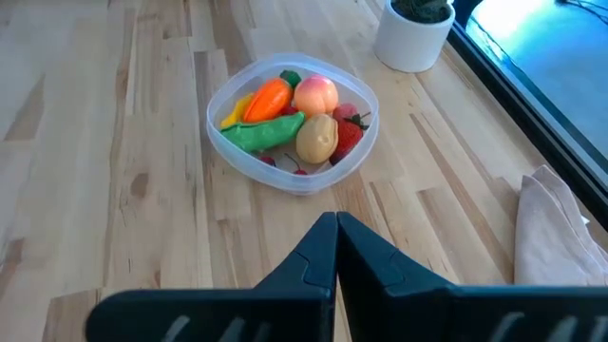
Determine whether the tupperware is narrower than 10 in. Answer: yes
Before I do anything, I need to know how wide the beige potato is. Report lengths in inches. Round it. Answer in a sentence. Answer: From the image, the width of the beige potato is estimated at 2 in.
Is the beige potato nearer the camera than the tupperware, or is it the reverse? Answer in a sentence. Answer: Depth-wise, of the beige potato and the tupperware, the nearer is the beige potato.
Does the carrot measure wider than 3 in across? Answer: no
